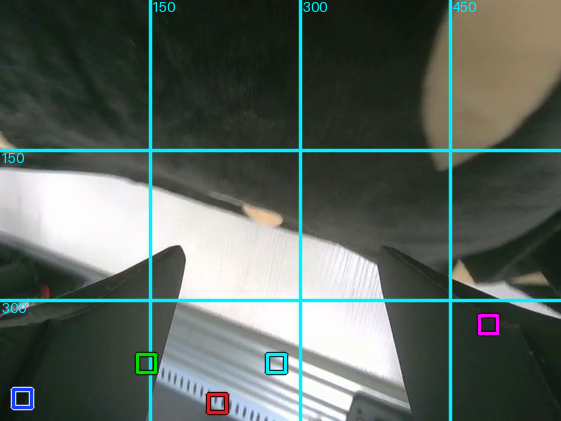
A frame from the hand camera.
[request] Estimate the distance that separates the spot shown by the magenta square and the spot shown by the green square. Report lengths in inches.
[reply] 3.9 inches
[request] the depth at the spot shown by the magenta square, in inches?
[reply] 2.8 inches
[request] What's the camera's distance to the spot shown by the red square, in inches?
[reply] 18.5 inches
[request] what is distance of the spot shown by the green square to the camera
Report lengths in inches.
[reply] 4.4 inches
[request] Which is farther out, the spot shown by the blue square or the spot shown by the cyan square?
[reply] The spot shown by the cyan square
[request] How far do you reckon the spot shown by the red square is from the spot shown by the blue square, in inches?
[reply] 18.4 inches
